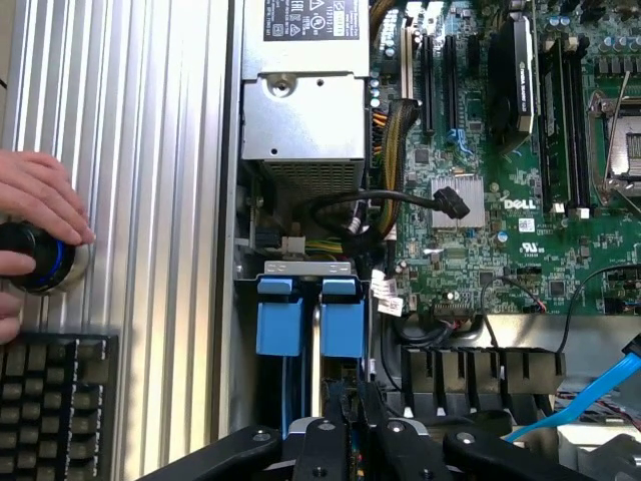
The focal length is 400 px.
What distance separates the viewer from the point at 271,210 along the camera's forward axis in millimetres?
238

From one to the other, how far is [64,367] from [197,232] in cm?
15.9

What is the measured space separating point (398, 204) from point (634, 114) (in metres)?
0.250

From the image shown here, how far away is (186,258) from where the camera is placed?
0.372 m

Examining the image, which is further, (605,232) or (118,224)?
(118,224)

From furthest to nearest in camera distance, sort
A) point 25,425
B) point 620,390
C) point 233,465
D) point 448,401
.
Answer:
point 25,425 > point 620,390 > point 448,401 > point 233,465

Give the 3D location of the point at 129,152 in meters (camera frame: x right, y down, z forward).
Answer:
(-0.188, -0.091, 0.388)

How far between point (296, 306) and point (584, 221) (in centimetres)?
27.8

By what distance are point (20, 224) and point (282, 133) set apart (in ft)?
0.879

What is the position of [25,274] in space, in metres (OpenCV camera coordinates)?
(-0.246, 0.024, 0.326)

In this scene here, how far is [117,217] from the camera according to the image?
380 millimetres

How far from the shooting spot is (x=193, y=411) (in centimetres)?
35.5

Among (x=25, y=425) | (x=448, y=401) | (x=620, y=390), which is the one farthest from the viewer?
(x=25, y=425)

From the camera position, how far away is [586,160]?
334 mm

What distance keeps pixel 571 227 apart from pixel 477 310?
108 millimetres

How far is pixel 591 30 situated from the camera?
0.352 m

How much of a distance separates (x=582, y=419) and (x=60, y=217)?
424mm

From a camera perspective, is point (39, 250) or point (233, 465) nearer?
point (233, 465)

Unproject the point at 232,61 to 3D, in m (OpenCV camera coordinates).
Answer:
(-0.045, -0.095, 0.203)

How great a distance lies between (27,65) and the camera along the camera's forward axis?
1.322ft

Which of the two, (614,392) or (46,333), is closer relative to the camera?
(614,392)

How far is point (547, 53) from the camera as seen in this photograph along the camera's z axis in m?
0.334

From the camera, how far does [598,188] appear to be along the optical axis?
0.336 meters
